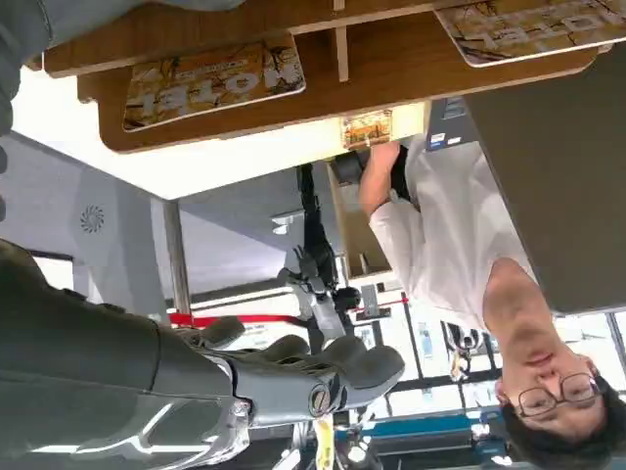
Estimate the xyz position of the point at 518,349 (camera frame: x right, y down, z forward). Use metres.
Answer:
(0.384, 0.214, 0.805)

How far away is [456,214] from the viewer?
3.138ft

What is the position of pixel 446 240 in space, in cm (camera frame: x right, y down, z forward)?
(29.7, 1.2, 96.1)

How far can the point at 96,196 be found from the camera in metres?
1.371

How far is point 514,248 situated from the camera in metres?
0.891

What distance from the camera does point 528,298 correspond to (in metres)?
0.850

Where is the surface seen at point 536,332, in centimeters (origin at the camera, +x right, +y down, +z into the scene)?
(42.0, 18.3, 81.1)

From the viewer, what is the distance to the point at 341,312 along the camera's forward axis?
195.2 cm

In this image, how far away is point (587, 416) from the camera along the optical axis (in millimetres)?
733

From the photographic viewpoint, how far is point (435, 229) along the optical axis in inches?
38.48

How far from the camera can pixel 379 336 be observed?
8.212 meters

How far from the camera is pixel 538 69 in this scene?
0.538ft
